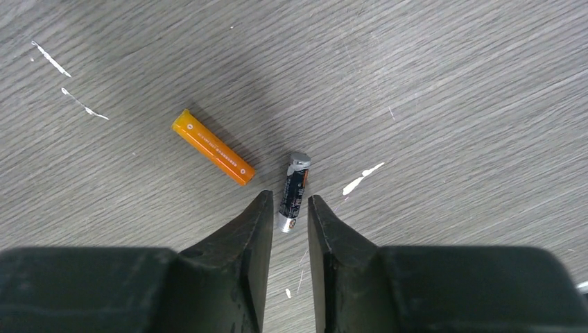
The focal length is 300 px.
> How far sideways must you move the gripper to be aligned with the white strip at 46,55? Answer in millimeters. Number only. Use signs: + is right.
-100
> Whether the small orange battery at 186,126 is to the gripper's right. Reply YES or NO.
NO.
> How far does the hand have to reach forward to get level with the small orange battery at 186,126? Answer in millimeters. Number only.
14
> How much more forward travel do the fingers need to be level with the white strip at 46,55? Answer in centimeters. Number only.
3.1
